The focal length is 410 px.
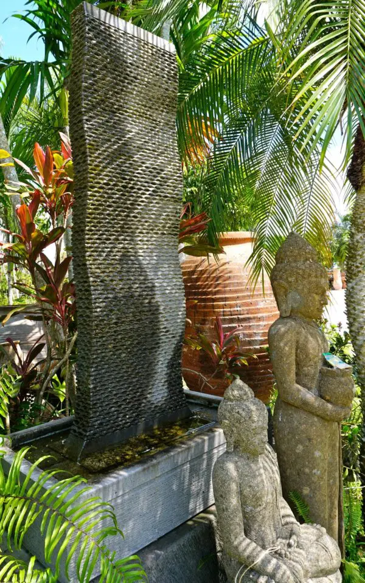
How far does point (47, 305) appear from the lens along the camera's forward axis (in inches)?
125

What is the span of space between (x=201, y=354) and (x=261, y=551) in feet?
8.94

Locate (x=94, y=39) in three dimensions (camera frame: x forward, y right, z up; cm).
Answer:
(223, -47, 136)

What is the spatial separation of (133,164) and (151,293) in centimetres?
78

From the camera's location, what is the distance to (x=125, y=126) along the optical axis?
94.8 inches

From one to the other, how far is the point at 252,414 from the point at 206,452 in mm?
840

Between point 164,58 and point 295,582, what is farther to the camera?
point 164,58

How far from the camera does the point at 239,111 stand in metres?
4.20

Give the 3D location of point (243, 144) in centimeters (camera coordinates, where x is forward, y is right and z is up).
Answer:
(390, 58, 139)

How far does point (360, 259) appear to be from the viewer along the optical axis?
2676mm

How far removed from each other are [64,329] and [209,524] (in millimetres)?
1622

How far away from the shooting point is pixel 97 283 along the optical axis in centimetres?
228

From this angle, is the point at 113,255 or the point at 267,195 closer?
the point at 113,255

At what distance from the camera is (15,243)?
2.82m

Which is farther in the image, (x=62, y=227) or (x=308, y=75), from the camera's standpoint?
(x=62, y=227)

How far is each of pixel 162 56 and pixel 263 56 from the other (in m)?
1.30

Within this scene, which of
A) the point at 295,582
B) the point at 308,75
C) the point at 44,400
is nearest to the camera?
the point at 295,582

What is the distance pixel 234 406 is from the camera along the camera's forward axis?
5.50ft

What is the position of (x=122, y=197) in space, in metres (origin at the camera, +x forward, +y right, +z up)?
(2.40, -0.35, 0.55)

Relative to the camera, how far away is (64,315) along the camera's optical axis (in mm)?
2982

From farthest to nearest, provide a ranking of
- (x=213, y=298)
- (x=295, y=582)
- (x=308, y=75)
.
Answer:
(x=213, y=298)
(x=308, y=75)
(x=295, y=582)

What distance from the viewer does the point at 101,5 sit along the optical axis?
13.0 feet

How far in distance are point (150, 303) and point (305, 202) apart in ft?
7.07
